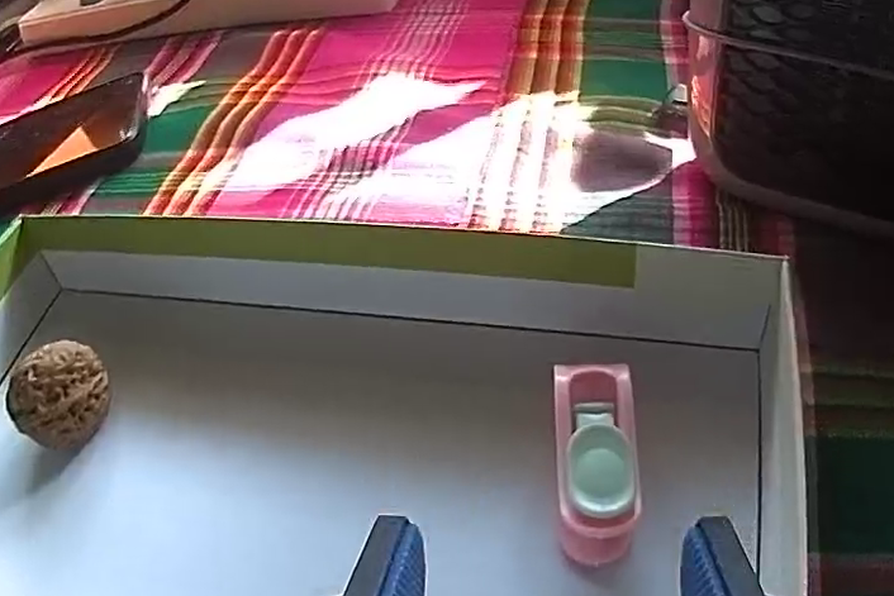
**Question:** I need to know whether the small pink clip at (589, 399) is too wide for fingers that open to 4 cm. Is it?
a: Yes
b: No
**Answer:** b: No

**Question:** left or right: which way must the small pink clip shift to be centred horizontally in the frame?
a: left
b: right
**Answer:** a: left

